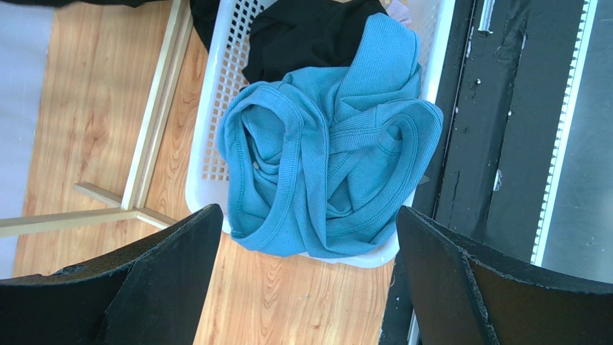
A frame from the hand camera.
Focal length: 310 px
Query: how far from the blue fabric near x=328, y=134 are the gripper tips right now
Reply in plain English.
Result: The blue fabric sits 15.5 cm from the gripper's fingertips.
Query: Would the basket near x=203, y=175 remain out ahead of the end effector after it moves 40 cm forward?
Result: no
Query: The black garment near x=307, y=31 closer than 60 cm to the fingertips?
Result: yes
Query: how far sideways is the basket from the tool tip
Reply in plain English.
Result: The left-right offset of the basket with respect to the end effector is 13.7 cm to the left.
